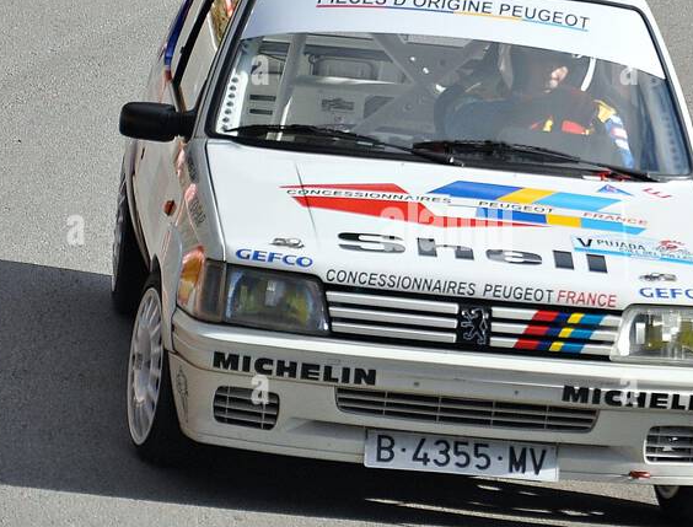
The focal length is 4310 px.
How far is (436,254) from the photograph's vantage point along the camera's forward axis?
49.3 ft

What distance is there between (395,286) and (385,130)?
2.00 metres

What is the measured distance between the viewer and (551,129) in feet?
55.5

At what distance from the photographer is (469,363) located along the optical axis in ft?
48.4

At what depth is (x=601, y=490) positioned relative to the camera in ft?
54.6

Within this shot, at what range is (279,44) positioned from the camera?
685 inches

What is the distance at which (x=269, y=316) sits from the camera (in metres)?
15.0

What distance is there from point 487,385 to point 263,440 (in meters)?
0.83

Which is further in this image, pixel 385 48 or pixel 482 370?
pixel 385 48

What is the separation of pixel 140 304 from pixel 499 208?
5.65 ft

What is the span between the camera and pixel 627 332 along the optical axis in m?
15.1

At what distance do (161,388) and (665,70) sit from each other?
3.22m

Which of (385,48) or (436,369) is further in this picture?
(385,48)

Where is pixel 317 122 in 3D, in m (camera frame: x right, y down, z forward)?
(-0.11, -0.55, 16.92)

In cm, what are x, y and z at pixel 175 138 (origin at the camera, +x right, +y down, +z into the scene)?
(-68, -50, 1716)

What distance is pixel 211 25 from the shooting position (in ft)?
61.8

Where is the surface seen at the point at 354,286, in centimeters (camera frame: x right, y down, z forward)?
(3, 8, 1487)

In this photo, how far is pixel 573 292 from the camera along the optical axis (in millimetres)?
14946

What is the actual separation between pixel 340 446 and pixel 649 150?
2580 millimetres

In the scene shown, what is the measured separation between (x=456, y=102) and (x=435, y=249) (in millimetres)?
2052
